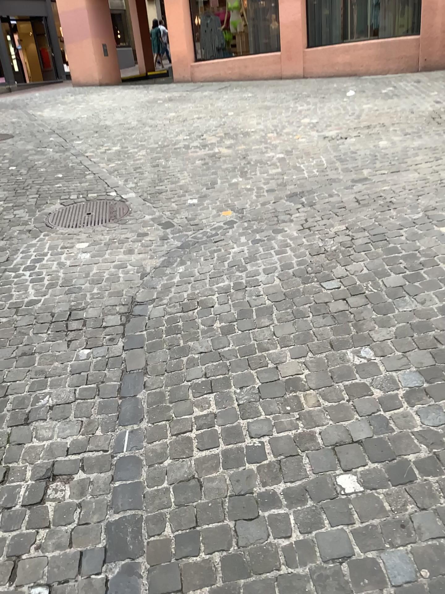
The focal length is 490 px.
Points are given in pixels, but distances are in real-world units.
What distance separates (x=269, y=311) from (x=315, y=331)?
316 mm

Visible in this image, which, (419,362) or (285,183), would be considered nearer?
(419,362)

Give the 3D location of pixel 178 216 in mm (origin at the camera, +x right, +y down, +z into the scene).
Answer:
(-356, -618, 4086)

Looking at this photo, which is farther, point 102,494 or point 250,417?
point 250,417

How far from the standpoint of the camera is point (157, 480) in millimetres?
1801

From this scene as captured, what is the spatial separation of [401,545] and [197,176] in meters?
4.06

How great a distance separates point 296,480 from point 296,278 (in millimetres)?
1367

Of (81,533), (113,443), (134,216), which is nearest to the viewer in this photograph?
(81,533)

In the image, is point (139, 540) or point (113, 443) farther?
point (113, 443)

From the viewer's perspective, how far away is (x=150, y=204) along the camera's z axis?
14.4ft

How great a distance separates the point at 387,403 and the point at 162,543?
0.98 meters

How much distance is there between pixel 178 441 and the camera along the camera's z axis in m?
1.95

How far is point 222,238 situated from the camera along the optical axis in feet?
11.6

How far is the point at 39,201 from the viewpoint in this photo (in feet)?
15.4

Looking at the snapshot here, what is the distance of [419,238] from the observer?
2.99 meters

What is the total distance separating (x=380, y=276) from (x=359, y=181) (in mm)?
1867

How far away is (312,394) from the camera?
80.3 inches

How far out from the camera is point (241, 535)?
1555 millimetres

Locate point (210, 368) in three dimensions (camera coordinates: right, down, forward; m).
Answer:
(-0.05, 0.37, 2.31)

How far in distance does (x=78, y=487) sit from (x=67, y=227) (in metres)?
2.73

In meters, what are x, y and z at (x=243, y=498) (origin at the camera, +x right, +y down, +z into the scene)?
(0.07, 0.71, 1.68)

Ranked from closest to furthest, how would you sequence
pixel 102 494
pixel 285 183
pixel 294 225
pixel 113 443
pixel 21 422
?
pixel 102 494 < pixel 113 443 < pixel 21 422 < pixel 294 225 < pixel 285 183

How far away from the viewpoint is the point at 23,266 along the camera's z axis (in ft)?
11.3
